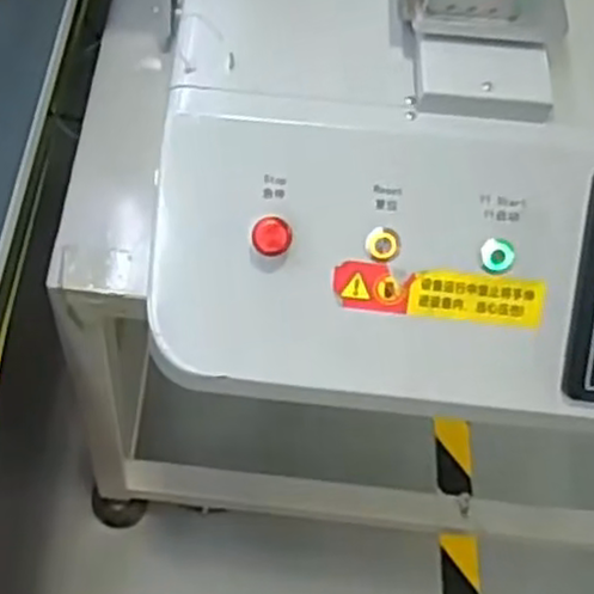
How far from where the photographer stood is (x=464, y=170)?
0.53 m

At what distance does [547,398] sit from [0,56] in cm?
44.2

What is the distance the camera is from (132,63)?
719 millimetres

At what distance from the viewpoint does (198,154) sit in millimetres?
514

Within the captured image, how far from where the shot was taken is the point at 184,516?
1.18m

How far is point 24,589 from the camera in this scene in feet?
3.50

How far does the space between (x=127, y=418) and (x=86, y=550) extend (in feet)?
0.65

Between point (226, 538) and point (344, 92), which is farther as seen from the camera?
point (226, 538)

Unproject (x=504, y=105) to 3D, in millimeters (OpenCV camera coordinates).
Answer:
(124, -116, 525)

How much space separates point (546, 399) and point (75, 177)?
0.39 meters

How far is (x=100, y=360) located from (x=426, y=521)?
0.56 metres

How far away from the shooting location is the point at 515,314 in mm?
548

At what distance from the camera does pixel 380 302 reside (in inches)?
21.35

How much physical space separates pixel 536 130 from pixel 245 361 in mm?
230

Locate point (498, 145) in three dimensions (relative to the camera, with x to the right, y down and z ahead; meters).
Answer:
(0.121, -0.094, 0.532)

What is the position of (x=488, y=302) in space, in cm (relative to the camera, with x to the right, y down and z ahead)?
(11.7, 0.3, 54.7)

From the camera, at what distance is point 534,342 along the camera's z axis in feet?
1.81

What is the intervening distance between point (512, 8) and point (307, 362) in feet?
0.83

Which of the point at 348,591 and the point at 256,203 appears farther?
the point at 348,591

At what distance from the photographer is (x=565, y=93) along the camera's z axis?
562mm

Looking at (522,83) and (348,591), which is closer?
(522,83)
